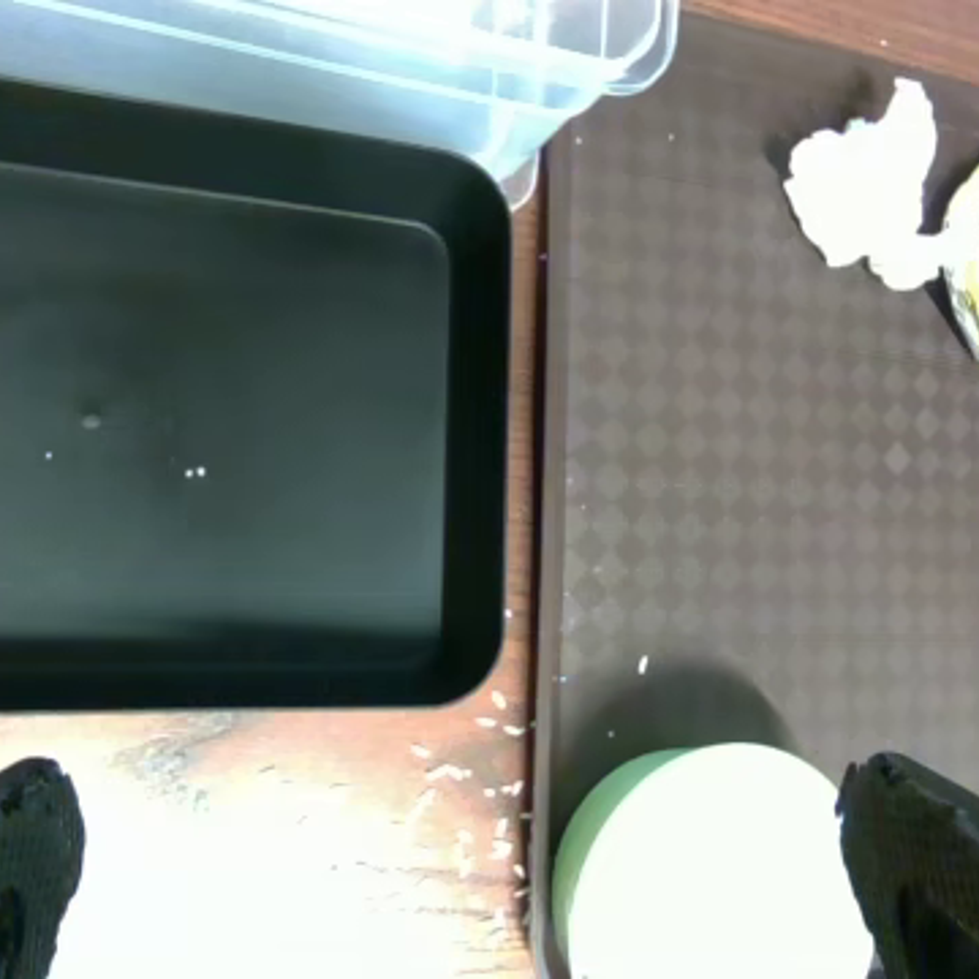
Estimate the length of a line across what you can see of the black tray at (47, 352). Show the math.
Real size ≈ 19.4 cm
Opposite edges: (43, 88), (43, 708)
Apparent size = 708 - 88 = 620 px
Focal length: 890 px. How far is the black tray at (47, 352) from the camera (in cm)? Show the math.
Distance = focal length × real size / apparent size = 890 × 19.4 / 620 = 27.8 cm
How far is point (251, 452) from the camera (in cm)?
30.8
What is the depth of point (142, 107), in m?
0.274
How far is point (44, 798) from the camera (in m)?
0.088
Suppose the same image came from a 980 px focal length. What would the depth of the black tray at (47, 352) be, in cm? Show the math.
Distance = focal length × real size / apparent size = 980 × 19.4 / 620 = 30.7 cm
